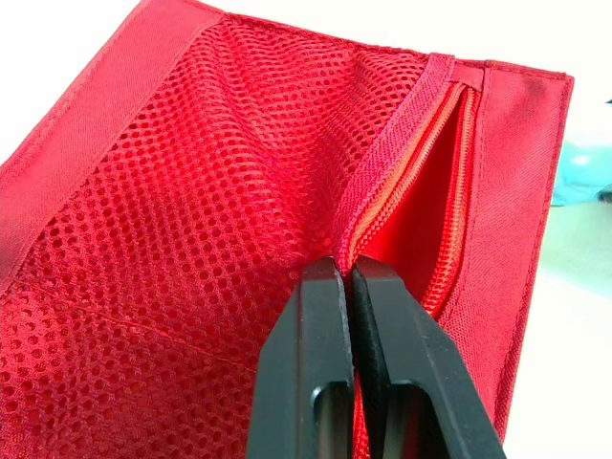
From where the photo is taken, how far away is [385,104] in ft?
0.374

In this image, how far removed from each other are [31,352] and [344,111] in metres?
0.114

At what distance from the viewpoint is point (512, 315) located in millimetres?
105

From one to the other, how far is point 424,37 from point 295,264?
0.196m

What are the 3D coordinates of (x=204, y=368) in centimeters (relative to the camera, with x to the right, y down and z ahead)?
(-2.7, 3.5, 9.9)

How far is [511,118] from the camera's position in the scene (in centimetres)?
12.2

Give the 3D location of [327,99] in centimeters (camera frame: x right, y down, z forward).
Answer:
(0.7, -4.6, 12.9)

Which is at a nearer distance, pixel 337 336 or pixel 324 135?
pixel 337 336

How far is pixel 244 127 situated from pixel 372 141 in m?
0.045

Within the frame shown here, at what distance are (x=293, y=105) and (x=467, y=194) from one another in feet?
0.212

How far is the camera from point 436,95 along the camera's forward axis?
0.378 feet

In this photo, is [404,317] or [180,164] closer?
[404,317]

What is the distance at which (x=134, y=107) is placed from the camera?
0.129m

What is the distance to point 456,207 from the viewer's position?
0.108 metres

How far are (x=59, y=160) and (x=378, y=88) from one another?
0.347ft

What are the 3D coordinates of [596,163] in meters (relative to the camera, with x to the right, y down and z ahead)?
(0.133, -0.033, 0.174)

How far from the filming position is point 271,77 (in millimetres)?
137

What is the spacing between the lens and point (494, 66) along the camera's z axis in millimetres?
127

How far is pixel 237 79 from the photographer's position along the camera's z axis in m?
0.135

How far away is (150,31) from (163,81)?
2.8cm
